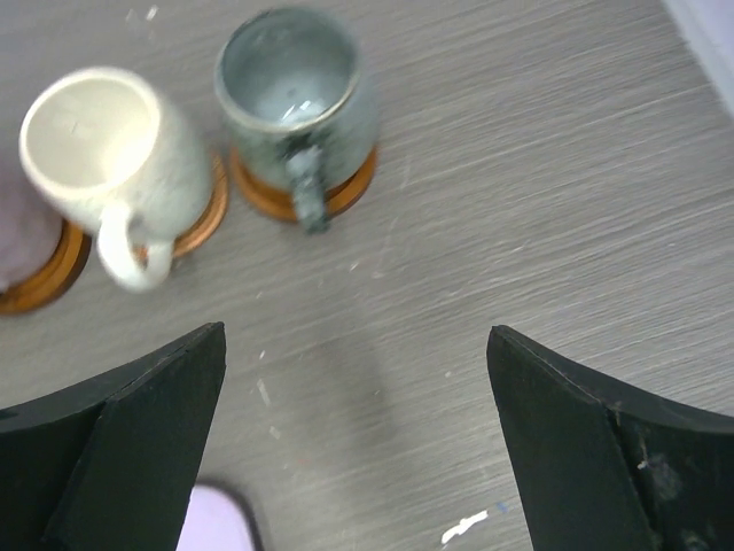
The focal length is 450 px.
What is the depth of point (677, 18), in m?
0.346
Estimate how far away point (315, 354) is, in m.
0.303
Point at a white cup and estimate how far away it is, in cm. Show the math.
Position in the image: (110, 152)
Endpoints: (67, 216), (185, 117)
Size in pixels = √((185 − 67)² + (216 − 117)²) = 154 px
True size ≈ 8.8 cm
Depth = focal length × true size / size in pixels = 450 × 8.8 / 154 = 25.7 cm
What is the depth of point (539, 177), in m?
0.323
